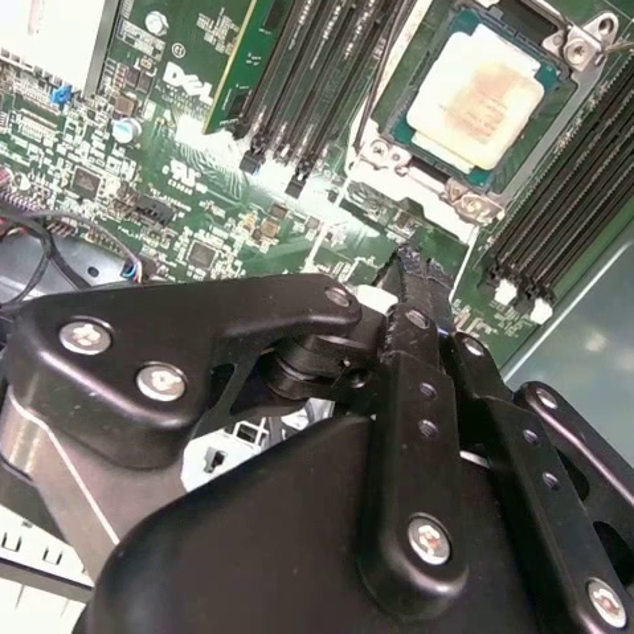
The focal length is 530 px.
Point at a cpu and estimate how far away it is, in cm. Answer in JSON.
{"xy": [490, 89], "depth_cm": 20.1}
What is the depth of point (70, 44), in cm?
19.7
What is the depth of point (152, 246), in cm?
25.0
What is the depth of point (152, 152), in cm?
22.6
